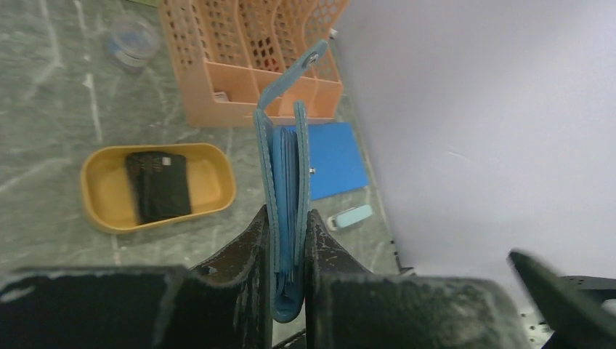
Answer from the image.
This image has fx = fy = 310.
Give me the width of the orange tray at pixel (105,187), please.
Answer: I'd estimate 10.4 centimeters.
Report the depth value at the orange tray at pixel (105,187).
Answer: Roughly 38.6 centimeters from the viewpoint.
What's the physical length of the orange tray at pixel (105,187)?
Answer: Roughly 19.4 centimeters at its longest.
